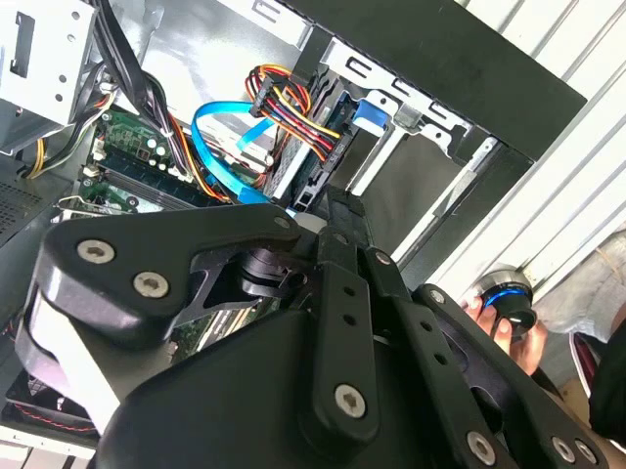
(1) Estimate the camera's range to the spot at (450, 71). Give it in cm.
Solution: Around 17.4 cm.
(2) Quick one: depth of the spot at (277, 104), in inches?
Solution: It's 7.9 in away.
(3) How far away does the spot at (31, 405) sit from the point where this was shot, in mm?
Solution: It's 329 mm away.
